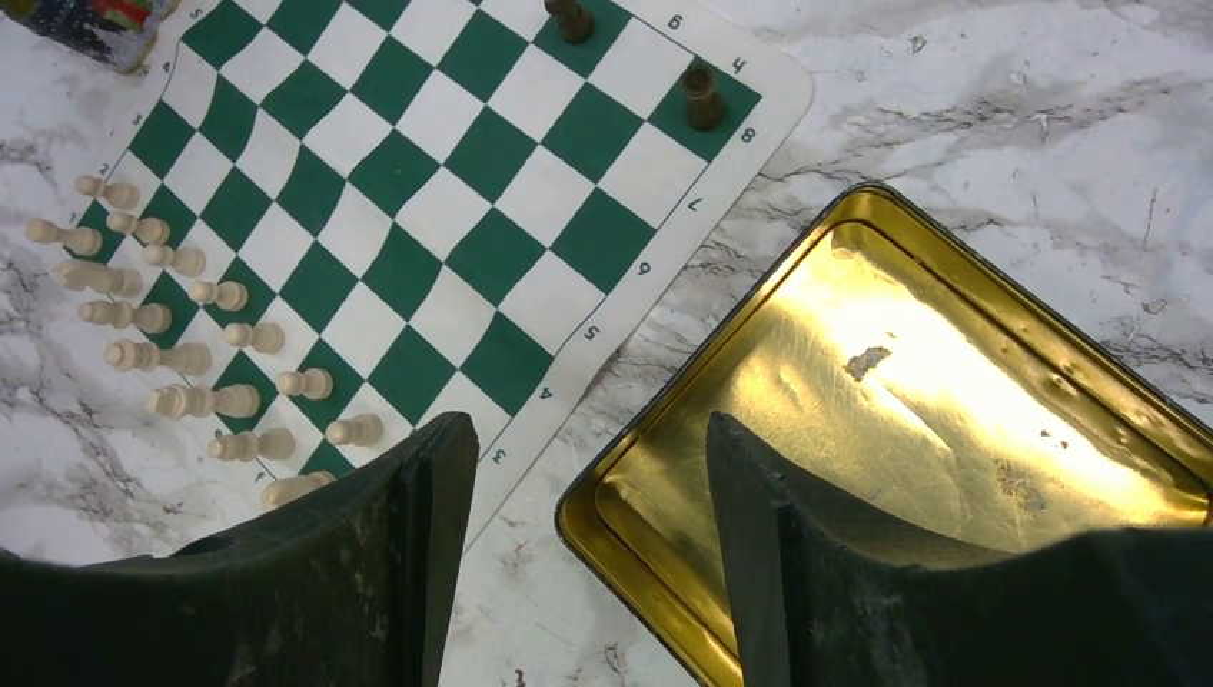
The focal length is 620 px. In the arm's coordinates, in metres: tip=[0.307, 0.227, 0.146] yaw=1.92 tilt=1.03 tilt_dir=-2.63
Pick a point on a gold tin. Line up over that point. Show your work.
Gold tin: at (911, 378)
Going straight down, the gripper lands at: (673, 428)
Gap right in the picture: about 0.096 m
Gap up in the picture: about 0.018 m
Picture right, in the arm's axes = (cos(yaw), sin(yaw)) = (cos(1.92), sin(1.92)) = (-0.342, 0.940)
Picture up, in the arm's axes = (-sin(yaw), cos(yaw)) = (-0.940, -0.342)
Move = gap right * picture right + gap up * picture up = 0.096 * (-0.342, 0.940) + 0.018 * (-0.940, -0.342) = (-0.050, 0.084) m
Target = tip + move = (0.307, 0.227) + (-0.050, 0.084) = (0.257, 0.311) m
Distance to move = sqrt((-0.050)^2 + 0.084^2) = 0.098 m
Lined up already (within 0.02 m)? 0.098 >= 0.02, so no
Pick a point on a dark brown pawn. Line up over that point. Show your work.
Dark brown pawn: at (705, 106)
Going straight down, the gripper lands at: (673, 428)
Gap right in the picture: about 0.021 m
Gap up in the picture: about 0.132 m
Picture right, in the arm's axes = (cos(yaw), sin(yaw)) = (cos(1.92), sin(1.92)) = (-0.342, 0.940)
Picture up, in the arm's axes = (-sin(yaw), cos(yaw)) = (-0.940, -0.342)
Move = gap right * picture right + gap up * picture up = 0.021 * (-0.342, 0.940) + 0.132 * (-0.940, -0.342) = (-0.131, -0.025) m
Target = tip + move = (0.307, 0.227) + (-0.131, -0.025) = (0.176, 0.202) m
Distance to move = sqrt((-0.131)^2 + (-0.025)^2) = 0.133 m
Lined up already (within 0.02 m)? 0.133 >= 0.02, so no
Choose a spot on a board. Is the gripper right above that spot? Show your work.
Board: at (448, 179)
Going straight down, the gripper lands at: (673, 428)
Gap right in the picture: about -0.110 m
Gap up in the picture: about 0.123 m
Picture right, in the arm's axes = (cos(yaw), sin(yaw)) = (cos(1.92), sin(1.92)) = (-0.342, 0.940)
Picture up, in the arm's axes = (-sin(yaw), cos(yaw)) = (-0.940, -0.342)
Move = gap right * picture right + gap up * picture up = -0.110 * (-0.342, 0.940) + 0.123 * (-0.940, -0.342) = (-0.078, -0.145) m
Target = tip + move = (0.307, 0.227) + (-0.078, -0.145) = (0.229, 0.082) m
Distance to move = sqrt((-0.078)^2 + (-0.145)^2) = 0.165 m
Lined up (within 0.02 m)? 0.165 >= 0.02, so no
